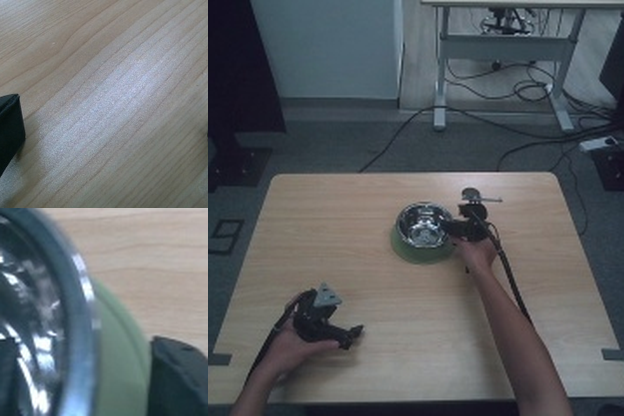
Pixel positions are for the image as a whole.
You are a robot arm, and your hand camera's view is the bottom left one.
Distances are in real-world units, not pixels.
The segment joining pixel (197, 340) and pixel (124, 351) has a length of 2.3 cm.
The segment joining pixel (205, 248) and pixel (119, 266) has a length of 3.1 cm.
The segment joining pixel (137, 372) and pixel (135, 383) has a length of 0.4 cm.
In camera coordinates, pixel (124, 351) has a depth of 13.2 cm.
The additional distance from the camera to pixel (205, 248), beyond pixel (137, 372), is 2.6 cm.
